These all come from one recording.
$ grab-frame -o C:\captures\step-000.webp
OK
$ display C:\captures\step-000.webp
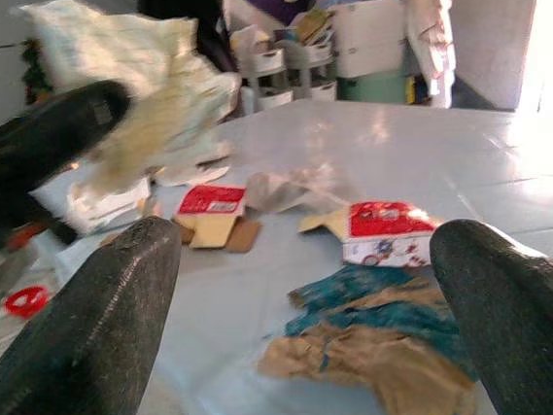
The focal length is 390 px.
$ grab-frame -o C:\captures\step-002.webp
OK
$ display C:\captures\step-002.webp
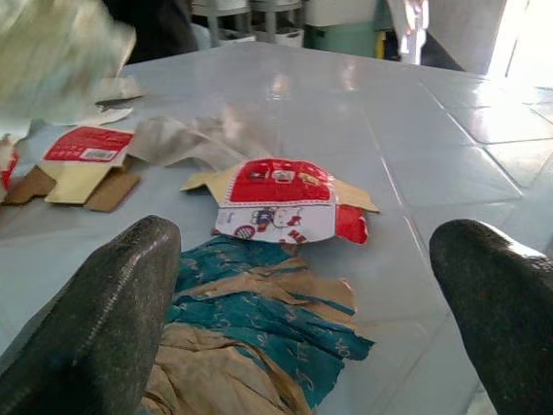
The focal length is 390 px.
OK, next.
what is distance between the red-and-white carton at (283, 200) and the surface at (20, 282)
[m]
0.193m
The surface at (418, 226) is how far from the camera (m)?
0.320m
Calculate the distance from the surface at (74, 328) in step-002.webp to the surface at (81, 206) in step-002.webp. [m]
0.322m
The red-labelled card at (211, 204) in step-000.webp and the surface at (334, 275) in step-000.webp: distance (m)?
0.215m
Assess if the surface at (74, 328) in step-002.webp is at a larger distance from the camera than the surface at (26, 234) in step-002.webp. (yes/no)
no
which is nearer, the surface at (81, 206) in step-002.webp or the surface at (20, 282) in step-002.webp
the surface at (20, 282) in step-002.webp
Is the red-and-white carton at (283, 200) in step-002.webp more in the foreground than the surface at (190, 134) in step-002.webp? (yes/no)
yes
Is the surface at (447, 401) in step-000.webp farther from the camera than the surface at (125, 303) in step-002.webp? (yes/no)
yes
